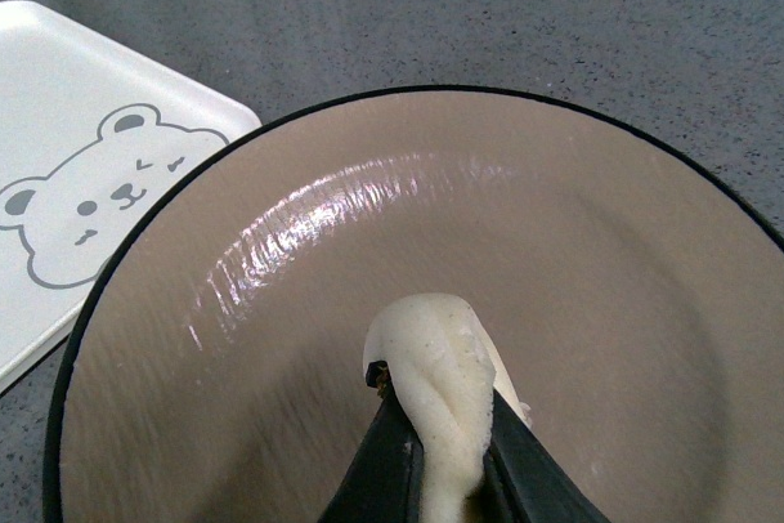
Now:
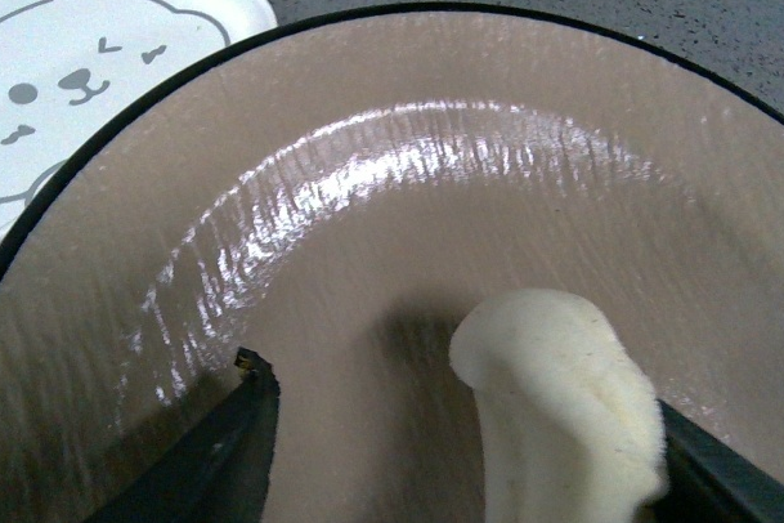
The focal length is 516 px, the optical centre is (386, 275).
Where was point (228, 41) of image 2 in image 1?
[230, 145]
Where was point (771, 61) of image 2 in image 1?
[660, 83]
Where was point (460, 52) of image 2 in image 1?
[385, 123]
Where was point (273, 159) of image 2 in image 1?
[262, 218]
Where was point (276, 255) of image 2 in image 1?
[271, 284]
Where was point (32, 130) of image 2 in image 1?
[95, 232]
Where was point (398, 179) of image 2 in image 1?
[354, 218]
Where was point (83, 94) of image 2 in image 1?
[128, 201]
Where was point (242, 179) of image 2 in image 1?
[242, 235]
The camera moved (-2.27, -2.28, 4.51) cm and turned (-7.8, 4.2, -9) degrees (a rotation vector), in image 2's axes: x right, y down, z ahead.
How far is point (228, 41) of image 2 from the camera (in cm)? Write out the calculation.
Same point in image 1: (230, 145)
Lens distortion: small
Without the rotation = (230, 145) rotated by (7.8, -4.2, 9) degrees = (209, 35)
Parallax in x = 209 - 228 = -19 px
Pixels from centre = 209 - 386 = -177 px
Depth = (focal length * move right - pixels from centre * move ahead) / parallax = (516 * (-2.27) - (-177) * 4.51) / (-19) = (-1171.32 - (-798.27)) / (-19) = -373.05 / (-19) = 19.6 cm
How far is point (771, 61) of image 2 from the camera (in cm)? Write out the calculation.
Same point in image 1: (660, 83)
Lens distortion: small
Without the rotation = (660, 83) rotated by (7.8, -4.2, 9) degrees = (659, 52)
Parallax in x = 659 - 771 = -112 px
Pixels from centre = 659 - 386 = 273 px
Depth = (focal length * move right - pixels from centre * move ahead) / parallax = (516 * (-2.27) - 273 * 4.51) / (-112) = (-1171.32 - 1231.23) / (-112) = -2402.55 / (-112) = 21.5 cm
